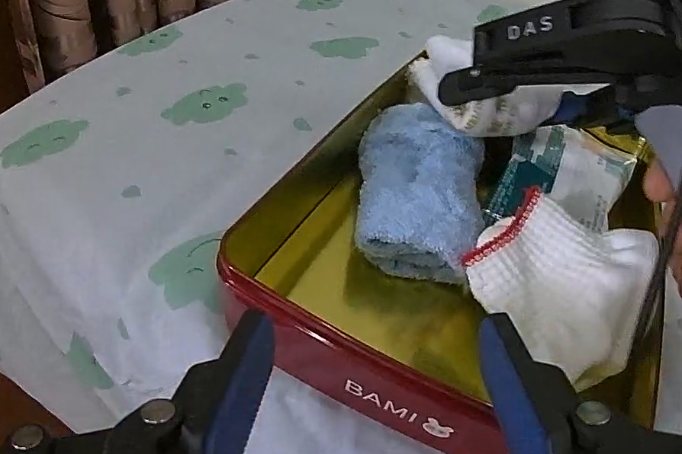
Considering only the image's vertical axis, the way the blue towel seen at [419, 213] lies from the white cloth seen at [567, 282] is up.
compared to the blue towel seen at [419, 213], the white cloth seen at [567, 282] is more to the right in this shot.
